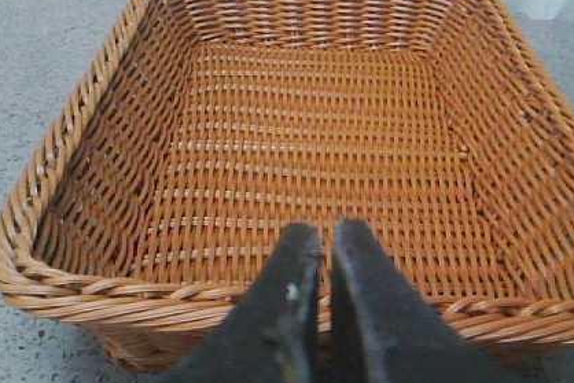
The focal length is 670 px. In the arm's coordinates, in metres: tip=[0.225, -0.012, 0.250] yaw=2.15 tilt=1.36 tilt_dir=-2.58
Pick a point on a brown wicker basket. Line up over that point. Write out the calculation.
Brown wicker basket: at (258, 95)
Spot straight below the gripper: below the image
Gap right in the image ≈ -0.022 m
Gap up in the image ≈ 0.288 m
Image right, in the arm's axes = (cos(yaw), sin(yaw)) = (cos(2.15), sin(2.15)) = (-0.547, 0.837)
Image up, in the arm's axes = (-sin(yaw), cos(yaw)) = (-0.837, -0.547)
Move = gap right * image right + gap up * image up = -0.022 * (-0.547, 0.837) + 0.288 * (-0.837, -0.547) = (-0.229, -0.176) m
Goal = tip + move = (0.225, -0.012) + (-0.229, -0.176) = (-0.004, -0.188) m
Length of the move = sqrt((-0.229)^2 + (-0.176)^2) = 0.289 m
Lined up before the move (within 0.02 m)? 0.289 >= 0.02, so no
